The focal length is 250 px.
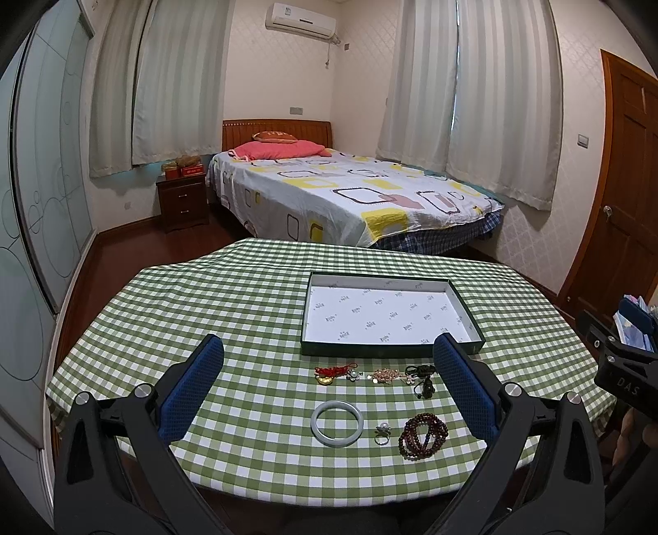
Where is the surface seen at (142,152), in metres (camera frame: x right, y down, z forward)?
(-1.660, -1.002, 1.633)

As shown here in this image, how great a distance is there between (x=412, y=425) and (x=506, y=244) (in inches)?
74.39

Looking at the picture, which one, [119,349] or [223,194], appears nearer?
[119,349]

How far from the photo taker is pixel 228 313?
1.520ft

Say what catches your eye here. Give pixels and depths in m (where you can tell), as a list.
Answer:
- pale jade bangle [336,422]
- red cord charm [329,372]
- nightstand [182,201]: 1.913 m
- bed [350,194]: 1.031 m
- small ring [382,433]
- black cord pendant [427,391]

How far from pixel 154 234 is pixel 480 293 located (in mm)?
2411

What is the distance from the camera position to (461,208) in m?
1.29

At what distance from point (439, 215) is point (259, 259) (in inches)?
32.29

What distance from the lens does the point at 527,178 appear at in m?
1.29

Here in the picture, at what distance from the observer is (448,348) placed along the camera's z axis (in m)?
0.10

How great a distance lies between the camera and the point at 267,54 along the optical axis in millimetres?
1996

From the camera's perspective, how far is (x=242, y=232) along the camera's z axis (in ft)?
6.64

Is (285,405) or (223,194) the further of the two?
(223,194)

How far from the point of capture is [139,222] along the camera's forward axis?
1986 mm

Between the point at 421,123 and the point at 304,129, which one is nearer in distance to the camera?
the point at 421,123

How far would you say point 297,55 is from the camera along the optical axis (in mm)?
2180

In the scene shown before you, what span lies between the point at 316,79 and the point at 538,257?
2989mm

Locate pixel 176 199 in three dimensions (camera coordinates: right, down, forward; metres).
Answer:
(-1.331, -0.577, 1.866)
